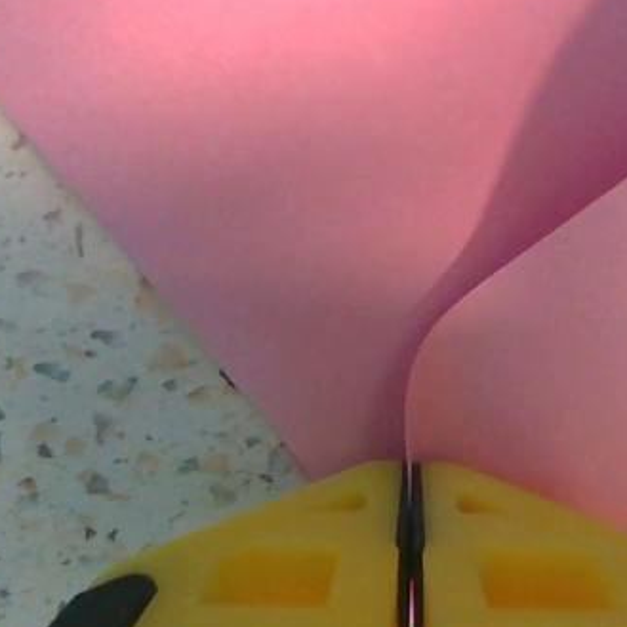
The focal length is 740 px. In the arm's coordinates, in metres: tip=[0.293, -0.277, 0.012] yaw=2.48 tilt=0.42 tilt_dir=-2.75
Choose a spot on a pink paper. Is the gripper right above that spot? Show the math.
Pink paper: pixel (446, 79)
Where the gripper would land: (409, 492)
Gap right in the image ≈ 0.004 m
Gap up in the image ≈ 0.051 m
Image right, in the arm's axes = (cos(yaw), sin(yaw)) = (cos(2.48), sin(2.48)) = (-0.789, 0.614)
Image up, in the arm's axes = (-sin(yaw), cos(yaw)) = (-0.614, -0.789)
Move = gap right × image right + gap up × image up = 0.004 × (-0.789, 0.614) + 0.051 × (-0.614, -0.789) = (-0.034, -0.038) m
Target = tip + move = (0.293, -0.277) + (-0.034, -0.038) = (0.259, -0.315) m
Distance to move = √((-0.034)² + (-0.038)²) = 0.051 m
Lined up (within 0.02 m)? 0.051 ≥ 0.02, so no
